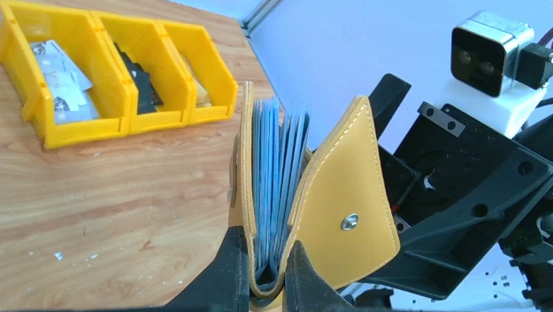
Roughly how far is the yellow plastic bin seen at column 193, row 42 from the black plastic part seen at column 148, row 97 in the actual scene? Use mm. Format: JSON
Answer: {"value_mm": 186}
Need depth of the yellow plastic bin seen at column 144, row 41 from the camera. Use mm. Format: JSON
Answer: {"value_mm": 645}
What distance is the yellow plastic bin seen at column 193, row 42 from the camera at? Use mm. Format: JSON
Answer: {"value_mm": 738}
